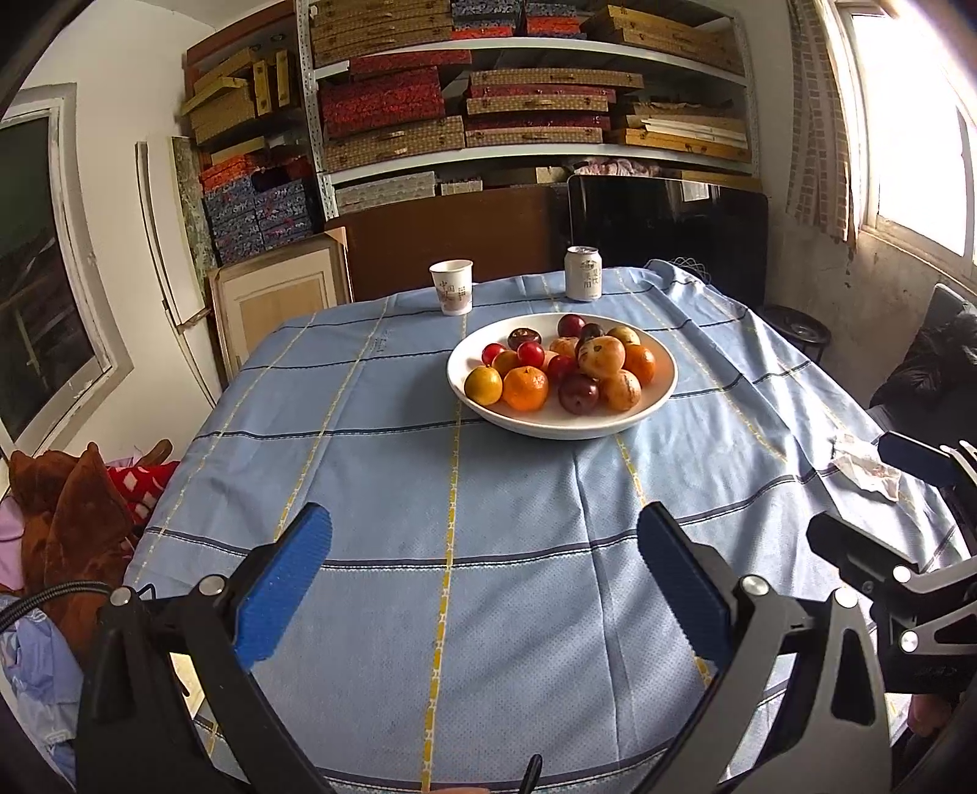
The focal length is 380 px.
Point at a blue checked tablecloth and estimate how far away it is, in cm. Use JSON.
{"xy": [378, 488], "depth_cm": 32.4}
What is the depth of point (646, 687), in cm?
15.5
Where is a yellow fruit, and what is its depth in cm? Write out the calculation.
Position in the image: (483, 385)
Edge pixels: (475, 403), (493, 368)
Size in pixels = sqrt((493 - 475)^2 + (403 - 368)^2) = 39 px
Actual size: about 3.7 cm
Depth = focal length * actual size / size in pixels = 380 * 3.7 / 39 = 36.1 cm
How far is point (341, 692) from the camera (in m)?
0.170
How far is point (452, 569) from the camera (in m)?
0.251
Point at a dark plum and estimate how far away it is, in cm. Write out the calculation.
Position in the image: (577, 394)
Edge pixels: (560, 383), (597, 406)
Size in pixels = sqrt((597 - 560)^2 + (406 - 383)^2) = 44 px
Actual size: about 4.2 cm
Depth = focal length * actual size / size in pixels = 380 * 4.2 / 44 = 36.3 cm
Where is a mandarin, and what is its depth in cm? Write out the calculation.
Position in the image: (526, 387)
Edge pixels: (502, 387), (549, 390)
Size in pixels = sqrt((549 - 502)^2 + (390 - 387)^2) = 47 px
Actual size: about 4.5 cm
Depth = focal length * actual size / size in pixels = 380 * 4.5 / 47 = 36.4 cm
